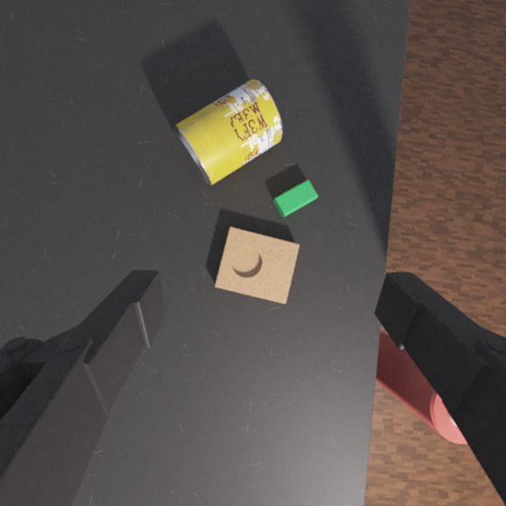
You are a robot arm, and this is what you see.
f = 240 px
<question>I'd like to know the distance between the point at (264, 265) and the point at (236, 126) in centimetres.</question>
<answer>~16.0 cm.</answer>
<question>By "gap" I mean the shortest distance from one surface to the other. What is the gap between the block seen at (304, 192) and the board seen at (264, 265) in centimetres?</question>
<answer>~3.2 cm.</answer>
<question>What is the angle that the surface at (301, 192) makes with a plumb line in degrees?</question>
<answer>~90 degrees.</answer>
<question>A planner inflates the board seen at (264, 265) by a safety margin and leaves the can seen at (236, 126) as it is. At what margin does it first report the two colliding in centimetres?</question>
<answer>~5.5 cm.</answer>
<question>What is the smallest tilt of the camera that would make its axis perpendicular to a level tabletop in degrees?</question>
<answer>~5 degrees.</answer>
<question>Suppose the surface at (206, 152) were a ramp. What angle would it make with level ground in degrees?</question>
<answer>~29 degrees.</answer>
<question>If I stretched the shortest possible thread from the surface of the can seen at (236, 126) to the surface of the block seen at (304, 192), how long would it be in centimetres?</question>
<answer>~5.6 cm.</answer>
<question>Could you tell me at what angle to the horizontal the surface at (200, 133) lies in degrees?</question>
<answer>~0 degrees.</answer>
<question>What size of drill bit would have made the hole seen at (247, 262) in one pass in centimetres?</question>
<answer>~3.9 cm.</answer>
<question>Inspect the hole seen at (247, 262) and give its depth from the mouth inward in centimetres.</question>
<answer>~0.5 cm.</answer>
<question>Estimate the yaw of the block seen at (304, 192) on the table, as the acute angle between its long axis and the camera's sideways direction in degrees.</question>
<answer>~30 degrees.</answer>
